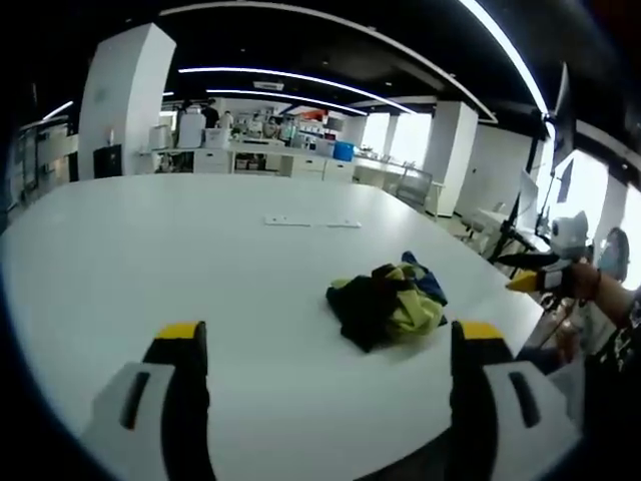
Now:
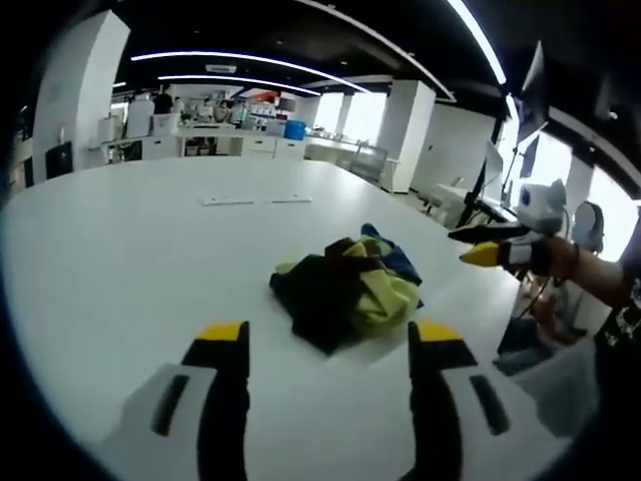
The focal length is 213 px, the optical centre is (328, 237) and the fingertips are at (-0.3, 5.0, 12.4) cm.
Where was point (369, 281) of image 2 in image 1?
[403, 298]
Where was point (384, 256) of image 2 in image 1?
[418, 279]
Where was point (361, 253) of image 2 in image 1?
[399, 276]
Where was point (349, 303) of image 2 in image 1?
[386, 314]
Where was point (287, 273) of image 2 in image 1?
[341, 287]
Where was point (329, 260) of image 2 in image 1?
[374, 280]
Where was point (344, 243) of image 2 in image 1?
[387, 267]
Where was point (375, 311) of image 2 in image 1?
[405, 321]
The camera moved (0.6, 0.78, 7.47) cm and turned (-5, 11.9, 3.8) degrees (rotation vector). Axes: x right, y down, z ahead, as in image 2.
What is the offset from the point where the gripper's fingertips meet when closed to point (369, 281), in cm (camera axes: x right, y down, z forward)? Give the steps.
Same point in image 1: (403, 298)
Lens distortion: too large to triangulate
Estimated depth ≈ 23.7 cm
Right of the camera ≈ 4.7 cm
Down from the camera ≈ 5.0 cm
From the fingertips = (right, down, depth) - fingertips = (4.7, 5.0, 23.7) - (-0.3, 5.0, 12.4) = (5.0, 0.0, 11.3) cm
Would the fingertips close on that exact spot? no
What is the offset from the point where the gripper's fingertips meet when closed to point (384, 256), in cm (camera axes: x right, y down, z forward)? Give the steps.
Same point in image 1: (418, 279)
Lens distortion: too large to triangulate
Estimated depth ≈ 30.1 cm
Right of the camera ≈ 8.1 cm
Down from the camera ≈ 2.7 cm
From the fingertips = (right, down, depth) - fingertips = (8.1, 2.7, 30.1) - (-0.3, 5.0, 12.4) = (8.4, -2.3, 17.7) cm
Would the fingertips close on that exact spot? no
